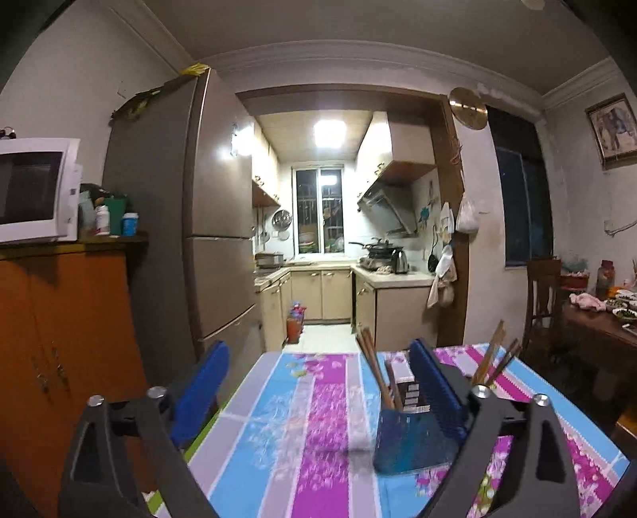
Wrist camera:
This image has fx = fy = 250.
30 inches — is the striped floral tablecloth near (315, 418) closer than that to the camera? Yes.
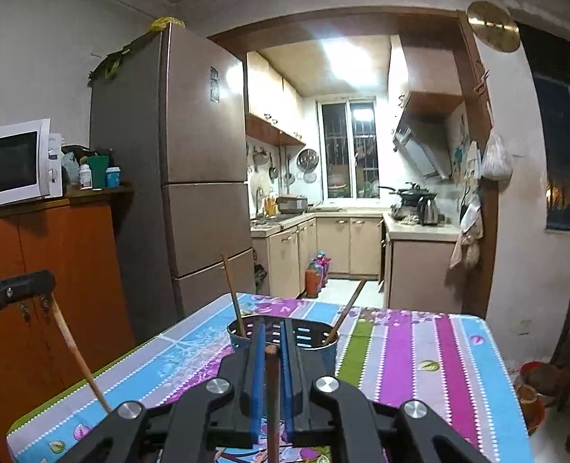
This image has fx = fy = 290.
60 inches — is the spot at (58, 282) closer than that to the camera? Yes.
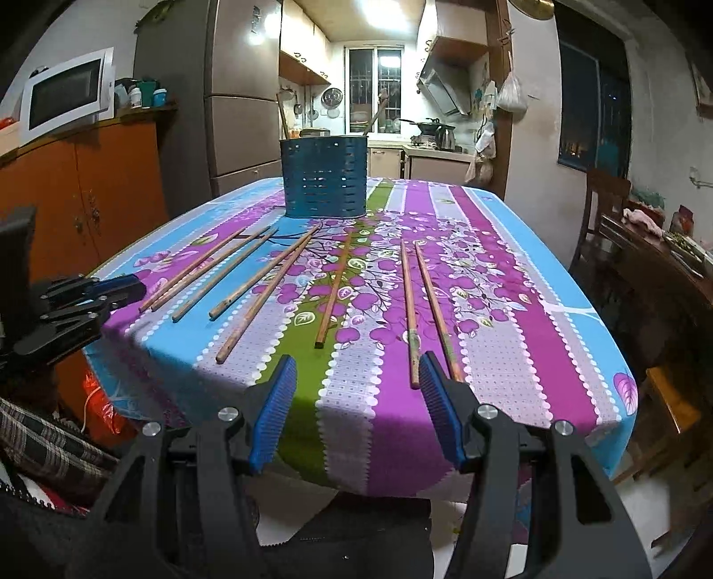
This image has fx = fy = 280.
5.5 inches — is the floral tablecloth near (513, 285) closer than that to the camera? No.
